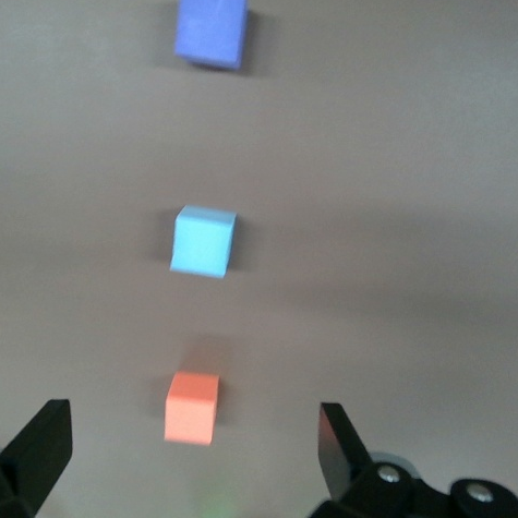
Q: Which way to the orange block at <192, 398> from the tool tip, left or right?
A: Left!
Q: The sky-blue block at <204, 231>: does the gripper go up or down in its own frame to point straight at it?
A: The gripper should go up.
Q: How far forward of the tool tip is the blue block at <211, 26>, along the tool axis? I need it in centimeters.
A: 25.7 centimeters in the pointing direction.
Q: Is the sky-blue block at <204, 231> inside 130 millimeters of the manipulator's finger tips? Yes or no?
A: no
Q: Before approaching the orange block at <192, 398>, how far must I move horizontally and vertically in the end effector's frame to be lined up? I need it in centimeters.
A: Move 3.0 centimeters to the left and 15.9 centimeters down.
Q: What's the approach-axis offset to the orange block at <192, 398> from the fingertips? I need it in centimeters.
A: 35.2 centimeters from the fingertips.
